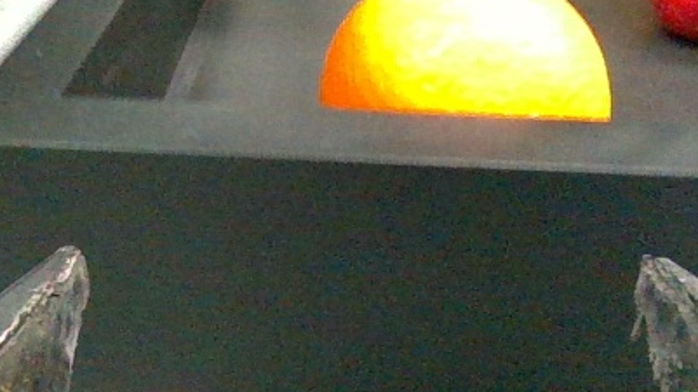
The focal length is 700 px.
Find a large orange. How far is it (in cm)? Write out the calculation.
Position in the image: (465, 40)
Edges: (337, 28), (598, 42)
Size in pixels = √((598 - 337)² + (42 - 28)²) = 261 px
Actual size ≈ 8.0 cm
Depth = focal length · actual size / size in pixels = 700 · 8.0 / 261 = 21.5 cm
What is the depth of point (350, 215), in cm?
16.6
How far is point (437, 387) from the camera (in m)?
0.190
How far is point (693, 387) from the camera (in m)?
0.088
